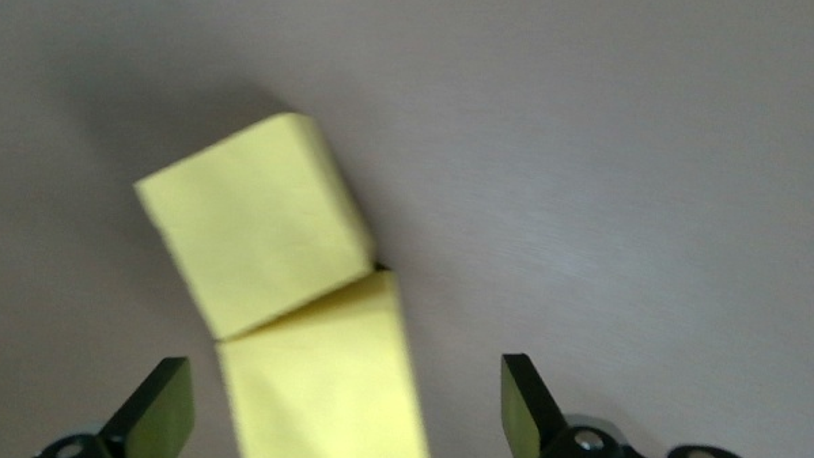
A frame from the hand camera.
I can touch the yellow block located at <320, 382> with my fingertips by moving 1.0 cm to the left, 1.4 cm down and 1.4 cm forward.
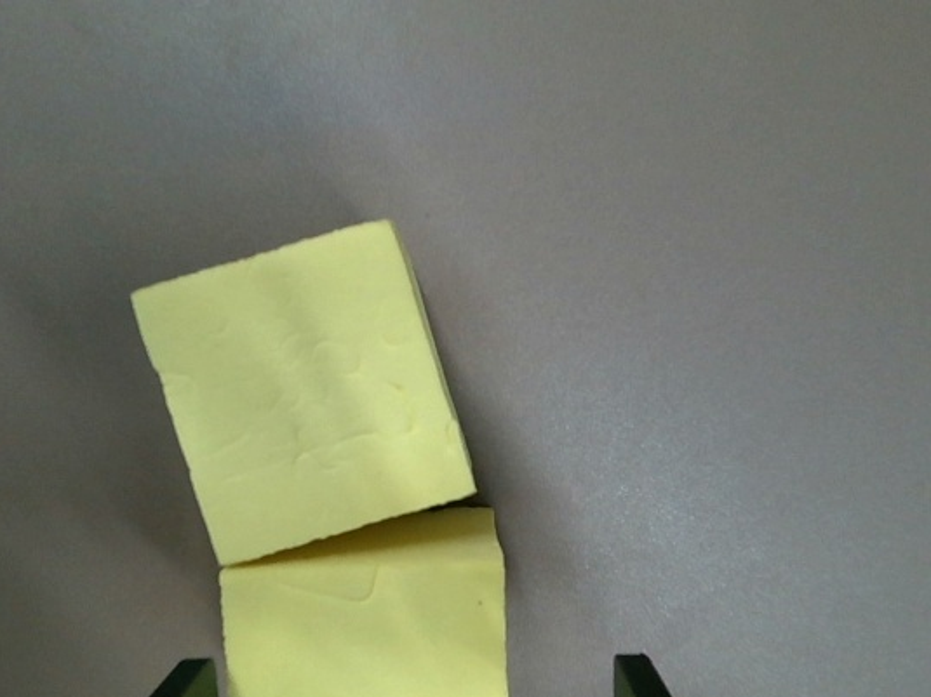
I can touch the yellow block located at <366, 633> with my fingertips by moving 1.0 cm to the left, 1.7 cm up and 1.9 cm back.
